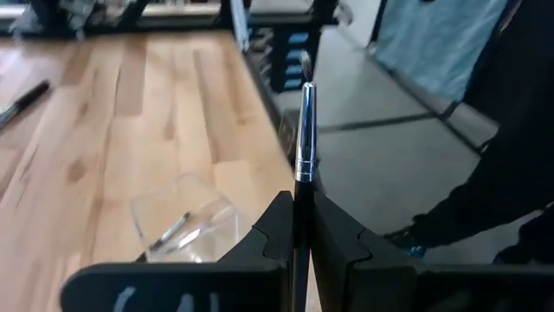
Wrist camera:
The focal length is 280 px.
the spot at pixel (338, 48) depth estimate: 2.652 m
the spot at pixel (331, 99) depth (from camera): 2.023 m
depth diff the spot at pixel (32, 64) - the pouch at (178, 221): 0.196 m
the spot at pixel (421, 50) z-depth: 2.088 m
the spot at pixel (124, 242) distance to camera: 0.270 m
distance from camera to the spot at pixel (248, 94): 0.472 m
